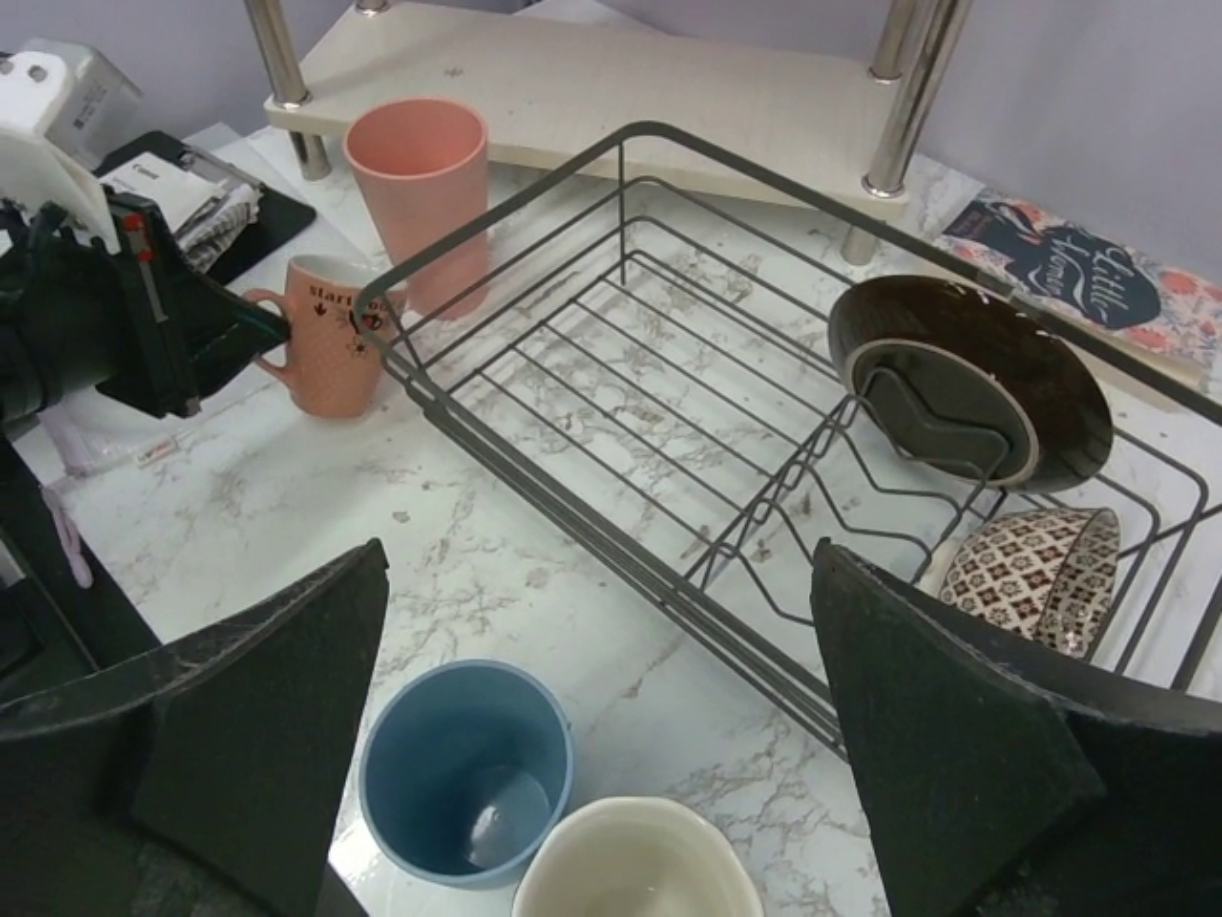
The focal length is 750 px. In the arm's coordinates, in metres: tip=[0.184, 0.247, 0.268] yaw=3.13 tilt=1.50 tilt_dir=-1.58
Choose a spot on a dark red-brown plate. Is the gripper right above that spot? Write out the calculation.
Dark red-brown plate: at (978, 367)
Where the gripper would land: (599, 823)
Gap right in the picture ≈ 0.180 m
Gap up in the picture ≈ 0.173 m
Picture right, in the arm's axes = (cos(yaw), sin(yaw)) = (cos(3.13), sin(3.13)) = (-1.000, 0.012)
Picture up, in the arm's axes = (-sin(yaw), cos(yaw)) = (-0.012, -1.000)
Move = gap right × picture right + gap up × picture up = 0.180 × (-1.000, 0.012) + 0.173 × (-0.012, -1.000) = (-0.182, -0.171) m
Target = tip + move = (0.184, 0.247) + (-0.182, -0.171) = (0.002, 0.076) m
Length of the move = √((-0.182)² + (-0.171)²) = 0.250 m
Lined up (within 0.02 m)? 0.250 ≥ 0.02, so no
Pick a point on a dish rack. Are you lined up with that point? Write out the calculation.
Dish rack: at (642, 381)
Where the gripper would land: (599, 823)
Gap right in the picture ≈ 0.029 m
Gap up in the picture ≈ 0.276 m
Picture right, in the arm's axes = (cos(yaw), sin(yaw)) = (cos(3.13), sin(3.13)) = (-1.000, 0.012)
Picture up, in the arm's axes = (-sin(yaw), cos(yaw)) = (-0.012, -1.000)
Move = gap right × picture right + gap up × picture up = 0.029 × (-1.000, 0.012) + 0.276 × (-0.012, -1.000) = (-0.032, -0.276) m
Target = tip + move = (0.184, 0.247) + (-0.032, -0.276) = (0.152, -0.029) m
Length of the move = √((-0.032)² + (-0.276)²) = 0.278 m
Lined up (within 0.02 m)? 0.278 ≥ 0.02, so no
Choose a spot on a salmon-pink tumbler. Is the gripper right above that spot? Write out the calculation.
Salmon-pink tumbler: at (417, 151)
Where the gripper would land: (599, 823)
Gap right in the picture ≈ -0.123 m
Gap up in the picture ≈ 0.393 m
Picture right, in the arm's axes = (cos(yaw), sin(yaw)) = (cos(3.13), sin(3.13)) = (-1.000, 0.012)
Picture up, in the arm's axes = (-sin(yaw), cos(yaw)) = (-0.012, -1.000)
Move = gap right × picture right + gap up × picture up = -0.123 × (-1.000, 0.012) + 0.393 × (-0.012, -1.000) = (0.118, -0.394) m
Target = tip + move = (0.184, 0.247) + (0.118, -0.394) = (0.302, -0.147) m
Length of the move = √(0.118² + (-0.394)²) = 0.411 m
Lined up (within 0.02 m)? 0.411 ≥ 0.02, so no
